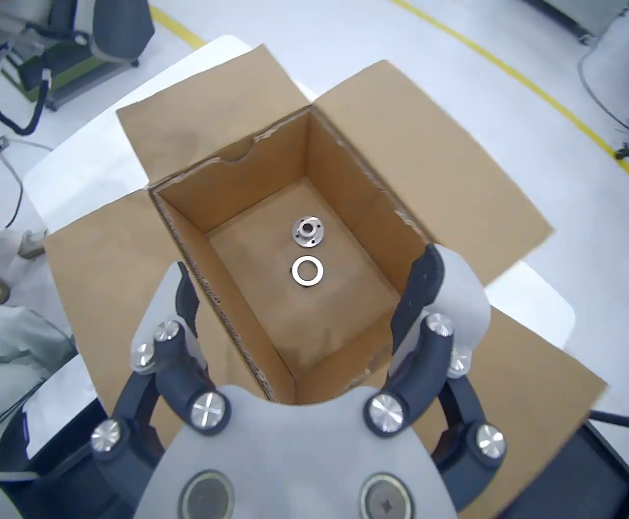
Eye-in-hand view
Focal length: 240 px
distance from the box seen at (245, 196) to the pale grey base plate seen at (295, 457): 373 millimetres.
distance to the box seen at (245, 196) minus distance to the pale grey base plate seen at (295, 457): 334 millimetres.
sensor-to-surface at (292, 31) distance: 1543 millimetres.
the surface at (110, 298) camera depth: 221 millimetres.
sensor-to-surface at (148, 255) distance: 239 millimetres.
